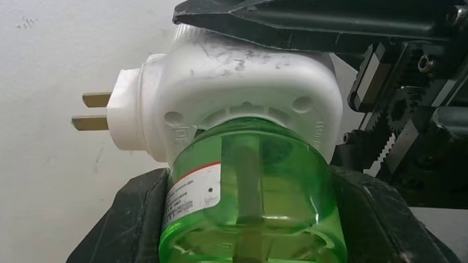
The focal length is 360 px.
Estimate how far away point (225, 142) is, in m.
0.079
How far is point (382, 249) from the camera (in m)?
0.064
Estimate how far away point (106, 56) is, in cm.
24.4
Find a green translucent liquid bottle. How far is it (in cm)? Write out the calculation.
Position in the image: (251, 232)
Edges: (163, 224), (334, 196)
Span in the image = √((334 - 163)² + (224 - 196)²) = 173 px
True span ≈ 3.7 cm
Depth = focal length · true span / span in the image = 360 · 3.7 / 173 = 7.7 cm
